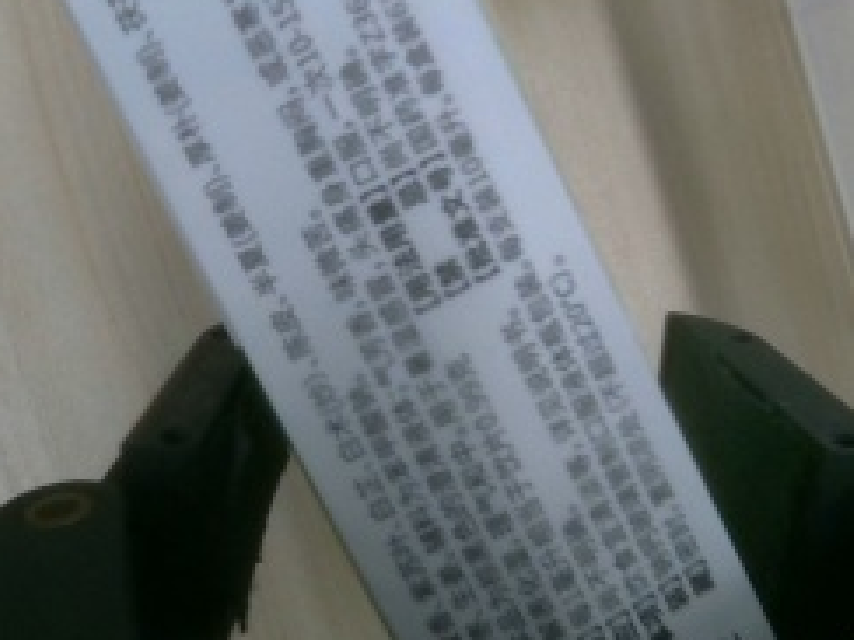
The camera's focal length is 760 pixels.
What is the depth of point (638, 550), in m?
0.061
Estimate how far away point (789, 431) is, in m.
0.074
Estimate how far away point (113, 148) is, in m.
0.147
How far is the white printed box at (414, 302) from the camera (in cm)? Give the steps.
True size ≈ 2.8 cm
Endpoints: (259, 381), (580, 219)
Apparent size = √((580 - 259)² + (381 - 219)²) = 360 px
Depth = focal length × true size / apparent size = 760 × 2.8 / 360 = 5.9 cm
